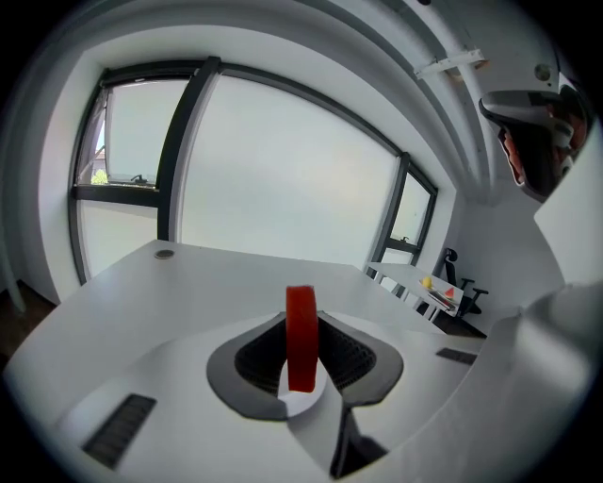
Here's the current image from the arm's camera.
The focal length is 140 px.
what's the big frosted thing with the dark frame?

a window

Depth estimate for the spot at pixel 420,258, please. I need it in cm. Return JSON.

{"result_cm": 156.3}

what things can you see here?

gripper, red block, white tables, windows, office chair, ceiling pipes

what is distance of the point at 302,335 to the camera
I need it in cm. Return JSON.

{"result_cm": 7.5}

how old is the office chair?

can't tell from the photo

